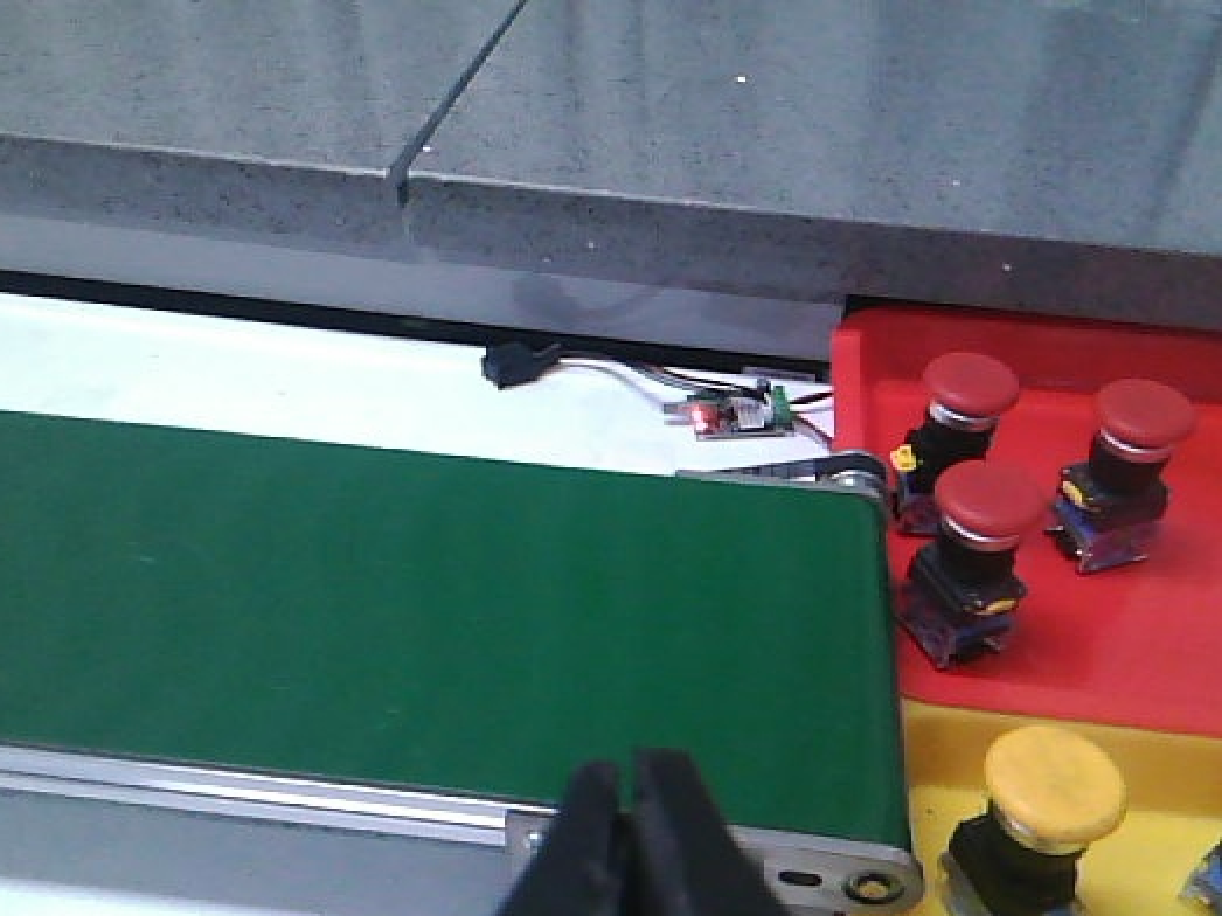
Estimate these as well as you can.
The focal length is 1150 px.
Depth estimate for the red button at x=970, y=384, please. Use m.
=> The depth is 0.453 m.
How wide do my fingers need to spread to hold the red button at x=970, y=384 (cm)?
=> It's about 3.5 cm across.
